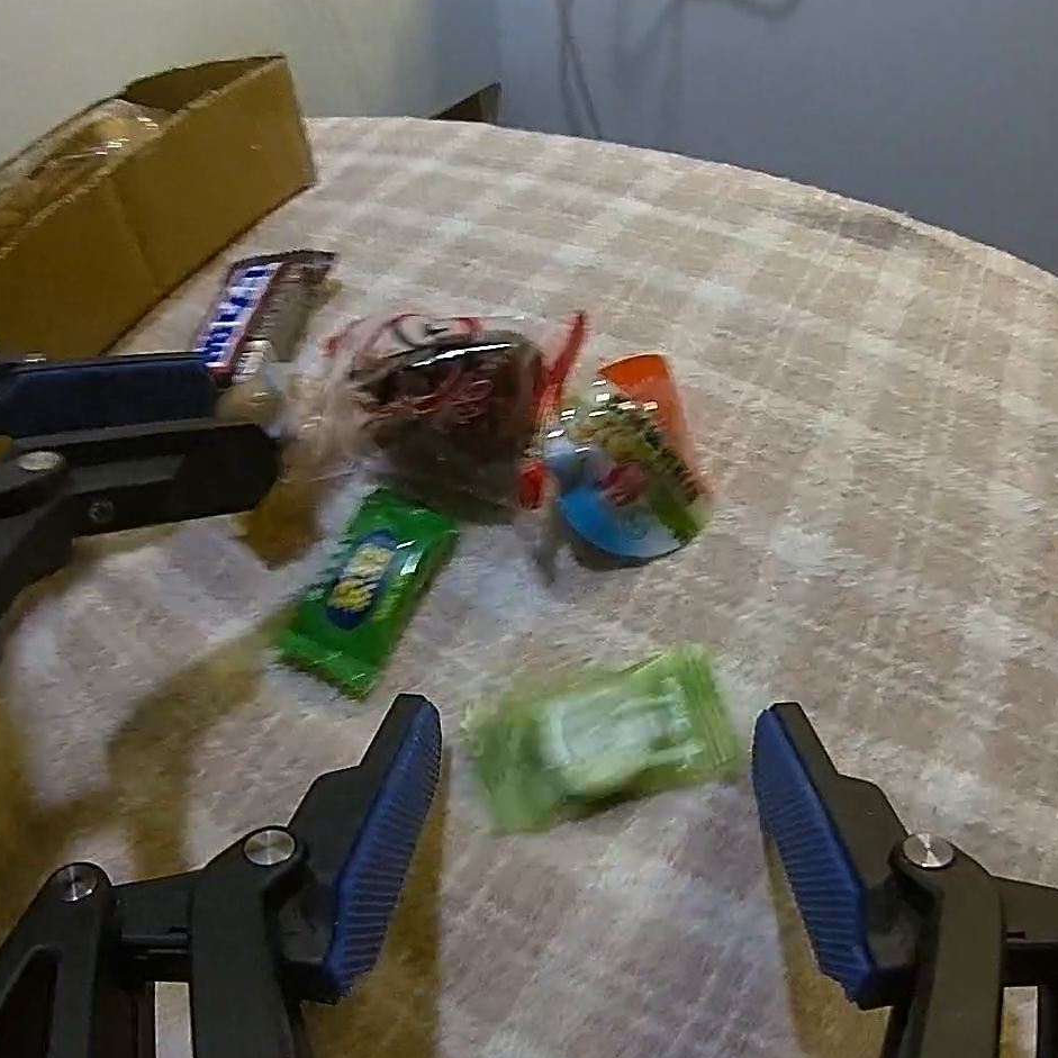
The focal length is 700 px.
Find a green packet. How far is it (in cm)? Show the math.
Position in the image: (644, 729)
Edges: (477, 774), (720, 700)
Apparent size = sqrt((720 - 477)**2 + (774 - 700)**2) = 254 px
True size ~ 4.7 cm
Depth = focal length * true size / apparent size = 700 * 4.7 / 254 = 13.0 cm
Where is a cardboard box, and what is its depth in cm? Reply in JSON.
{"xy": [82, 251], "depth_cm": 17.2}
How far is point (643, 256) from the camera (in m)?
0.21
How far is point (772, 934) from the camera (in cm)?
10.2
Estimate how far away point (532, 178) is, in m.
0.24
